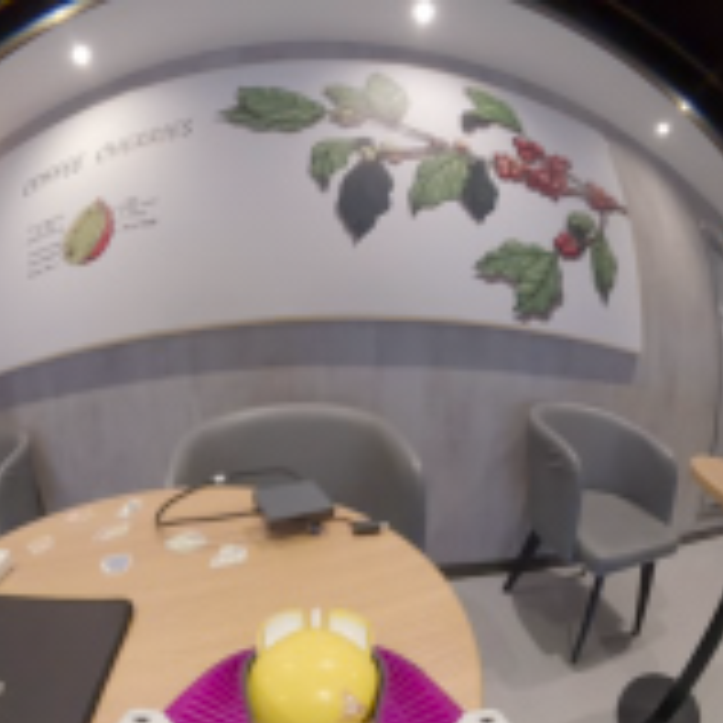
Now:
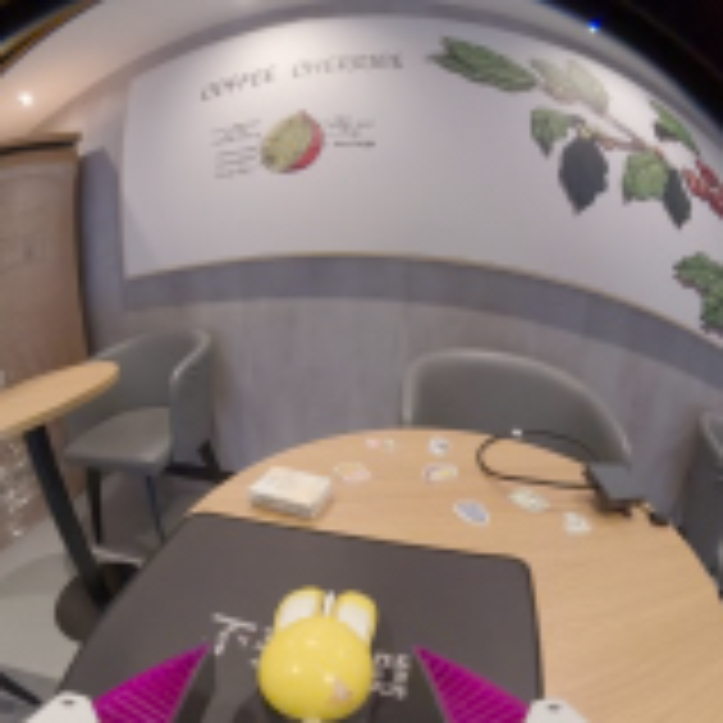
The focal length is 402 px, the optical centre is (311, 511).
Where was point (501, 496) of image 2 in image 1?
[157, 543]
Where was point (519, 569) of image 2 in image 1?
[122, 610]
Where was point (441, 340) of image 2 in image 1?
[232, 405]
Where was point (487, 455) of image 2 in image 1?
[172, 507]
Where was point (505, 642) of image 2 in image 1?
[70, 672]
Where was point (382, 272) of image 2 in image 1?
[169, 349]
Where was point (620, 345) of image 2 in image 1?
[419, 365]
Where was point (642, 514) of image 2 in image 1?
[344, 527]
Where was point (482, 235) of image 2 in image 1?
[259, 291]
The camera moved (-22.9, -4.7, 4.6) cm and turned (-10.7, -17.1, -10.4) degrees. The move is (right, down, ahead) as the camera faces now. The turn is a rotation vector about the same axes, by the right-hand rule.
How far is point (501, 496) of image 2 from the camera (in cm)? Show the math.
In image 1: (157, 543)
Lens distortion: too large to triangulate
Depth by eye ≈ 37.9 cm
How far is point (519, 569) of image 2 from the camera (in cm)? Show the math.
In image 1: (122, 610)
Lens distortion: too large to triangulate
Depth by eye ≈ 28.2 cm
